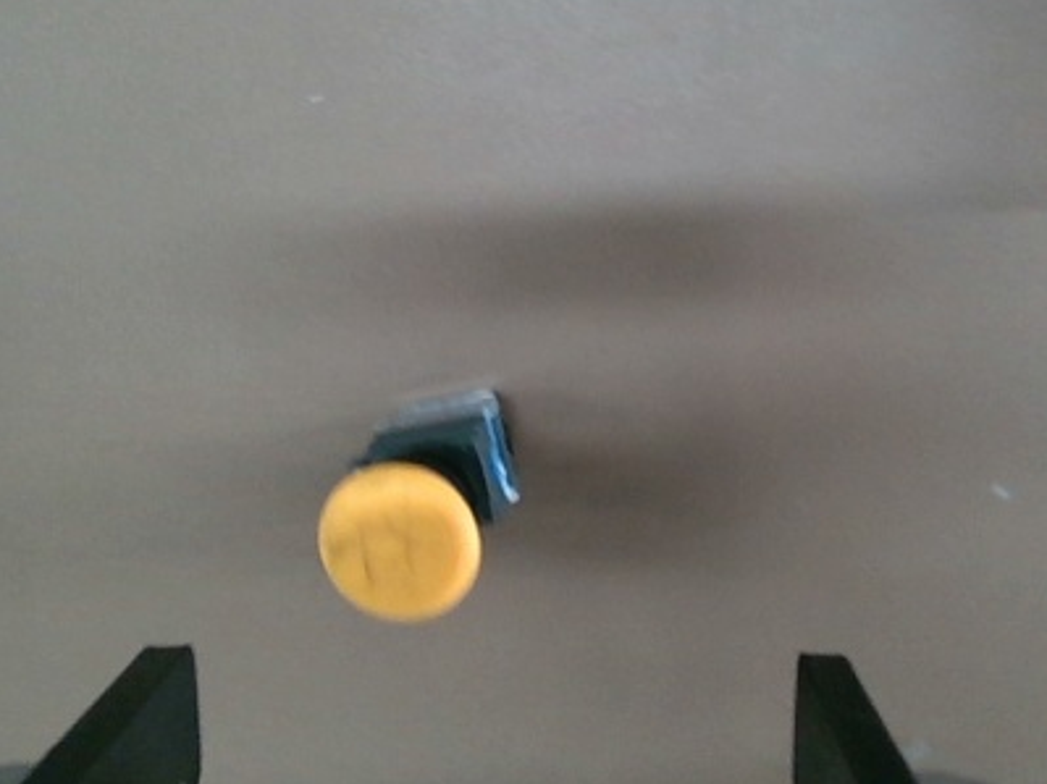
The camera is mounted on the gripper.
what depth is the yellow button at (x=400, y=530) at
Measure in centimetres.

about 23.9 cm

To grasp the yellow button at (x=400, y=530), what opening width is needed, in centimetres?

about 3.9 cm

